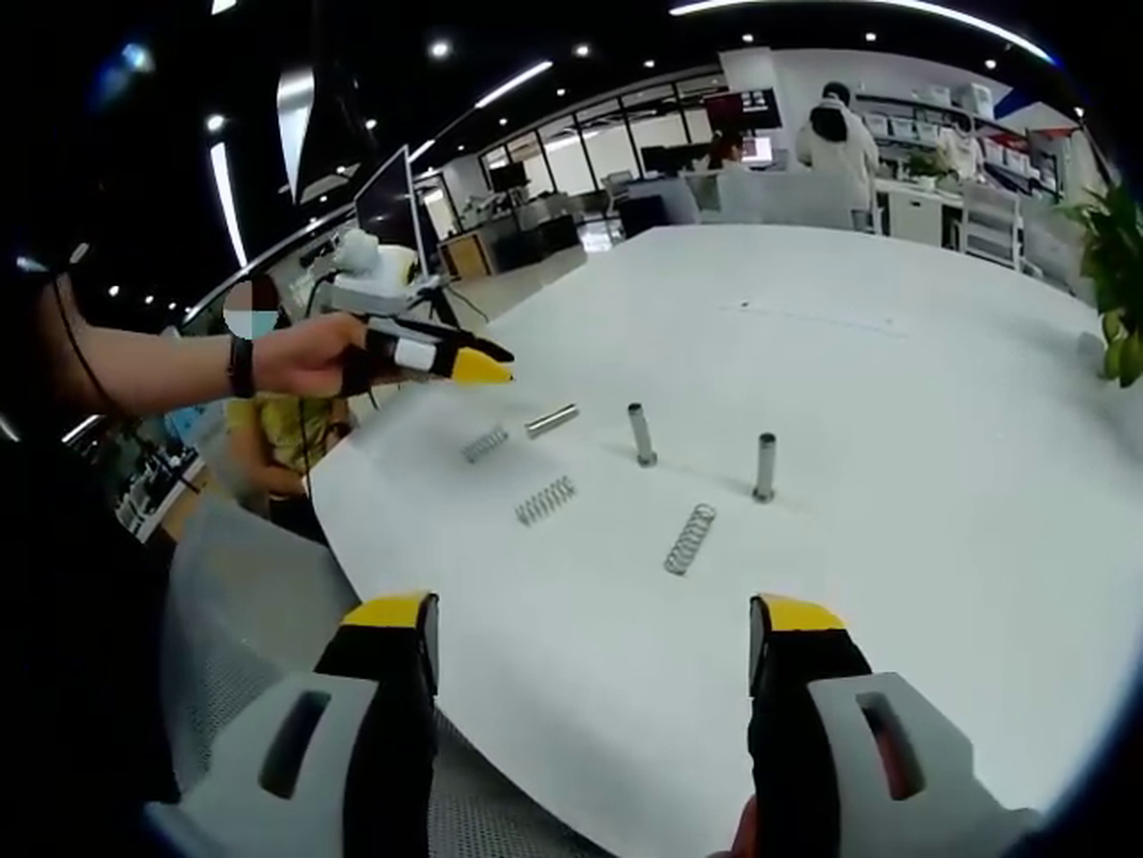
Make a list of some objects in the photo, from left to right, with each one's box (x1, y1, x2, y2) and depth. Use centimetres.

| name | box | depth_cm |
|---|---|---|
| black computer monitor | [354, 147, 430, 270] | 51.8 |
| metal spring | [463, 427, 509, 463] | 41.4 |
| black computer monitor | [489, 163, 529, 193] | 406.8 |
| metal spring | [516, 475, 575, 526] | 32.2 |
| silver metal pin | [525, 404, 579, 440] | 39.8 |
| white chair | [602, 172, 634, 218] | 453.1 |
| silver metal pin | [629, 404, 657, 467] | 31.4 |
| metal spring | [664, 504, 716, 576] | 26.0 |
| silver metal pin | [752, 433, 777, 504] | 25.3 |

